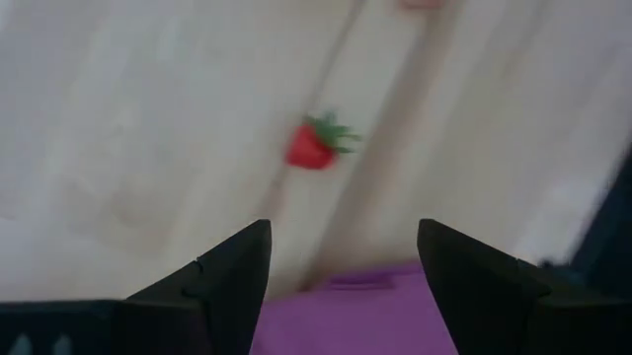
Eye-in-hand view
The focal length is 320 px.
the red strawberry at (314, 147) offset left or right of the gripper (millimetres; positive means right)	-13
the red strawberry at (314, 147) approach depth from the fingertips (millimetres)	107
